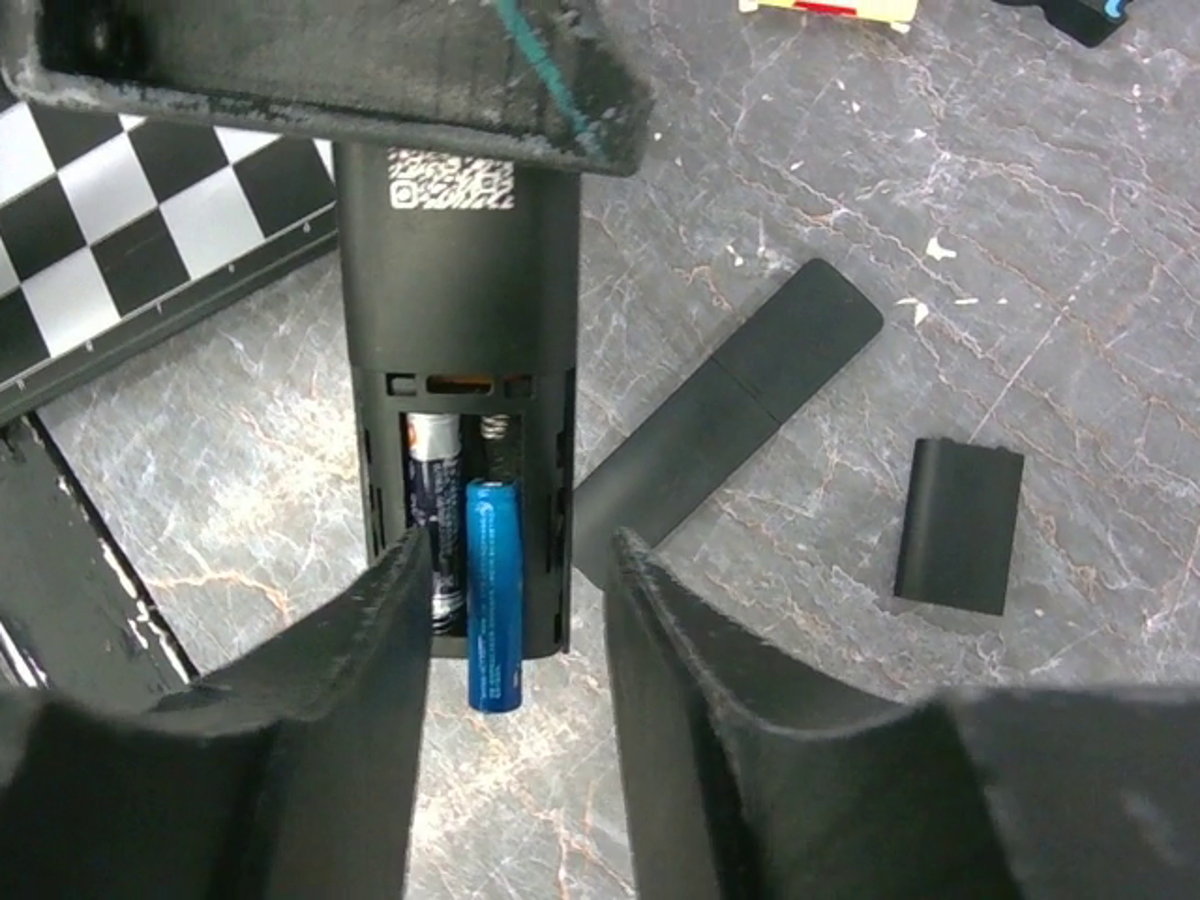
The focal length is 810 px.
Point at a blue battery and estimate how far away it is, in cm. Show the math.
Pixel: (494, 548)
Endpoints: (494, 482), (494, 711)
Size in pixels = 711 - 482 = 229 px
Real size: about 4.3 cm
Depth = focal length * real size / size in pixels = 810 * 4.3 / 229 = 15.2 cm
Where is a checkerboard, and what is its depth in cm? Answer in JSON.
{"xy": [90, 224], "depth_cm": 33.7}
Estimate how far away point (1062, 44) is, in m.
0.306
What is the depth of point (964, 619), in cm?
30.8
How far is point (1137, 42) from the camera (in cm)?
30.2
